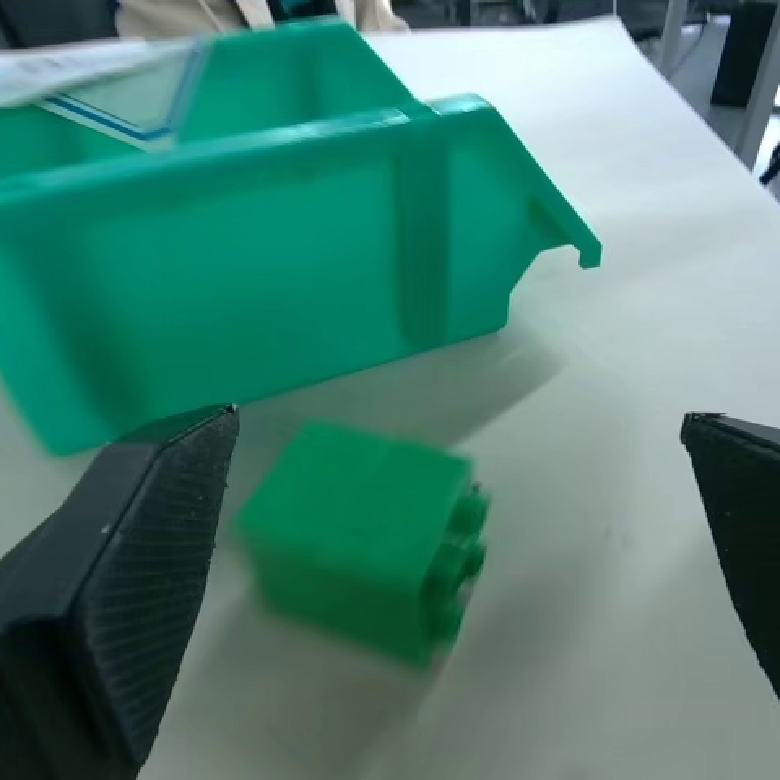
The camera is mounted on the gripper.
Input: What's the distance from my viewpoint to the block?
[a] 13 centimetres [b] 8 centimetres
Output: a
Input: How wide do my fingers need to spread to hold the block?
[a] 6 centimetres [b] 2 centimetres [c] 10 centimetres [d] 3 centimetres
Output: a
